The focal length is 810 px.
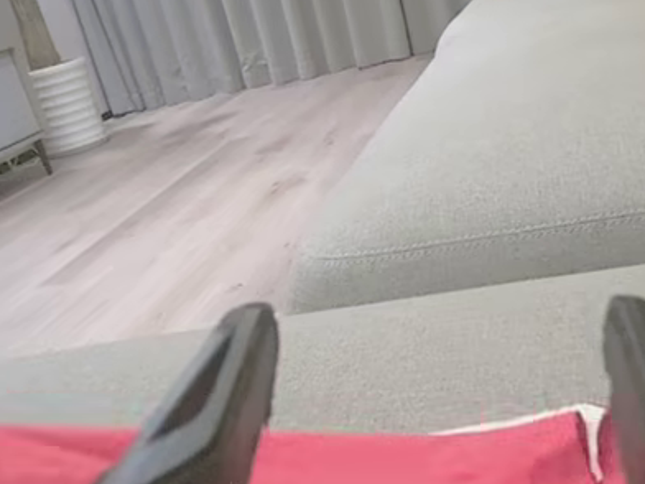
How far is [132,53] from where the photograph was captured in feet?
14.275

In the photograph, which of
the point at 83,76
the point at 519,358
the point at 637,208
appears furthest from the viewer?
the point at 83,76

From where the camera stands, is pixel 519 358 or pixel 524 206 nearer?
pixel 519 358

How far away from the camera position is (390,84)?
10.979 feet

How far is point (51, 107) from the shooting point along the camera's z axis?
3.567 m

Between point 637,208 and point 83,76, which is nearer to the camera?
point 637,208

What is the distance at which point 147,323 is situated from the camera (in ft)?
5.297

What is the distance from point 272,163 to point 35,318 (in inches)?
38.51

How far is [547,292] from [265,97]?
3432mm

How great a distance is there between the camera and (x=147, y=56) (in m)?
4.335

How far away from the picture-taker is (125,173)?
300.1cm

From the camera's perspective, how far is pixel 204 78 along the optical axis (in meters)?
4.293

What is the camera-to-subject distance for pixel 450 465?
263 millimetres

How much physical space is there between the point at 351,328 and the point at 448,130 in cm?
46.8

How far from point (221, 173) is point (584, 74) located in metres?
1.785

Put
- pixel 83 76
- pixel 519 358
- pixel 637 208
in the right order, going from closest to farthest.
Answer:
1. pixel 519 358
2. pixel 637 208
3. pixel 83 76

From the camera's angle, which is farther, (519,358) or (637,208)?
(637,208)

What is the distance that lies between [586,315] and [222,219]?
1.788 metres

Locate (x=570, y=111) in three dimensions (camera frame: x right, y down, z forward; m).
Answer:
(0.254, -0.135, 0.812)

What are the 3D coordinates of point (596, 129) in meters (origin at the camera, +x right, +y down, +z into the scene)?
(0.258, -0.107, 0.740)

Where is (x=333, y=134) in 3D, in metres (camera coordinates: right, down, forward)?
(0.040, -0.363, 2.767)

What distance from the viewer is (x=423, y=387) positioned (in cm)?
37.3

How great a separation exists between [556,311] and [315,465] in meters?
0.188
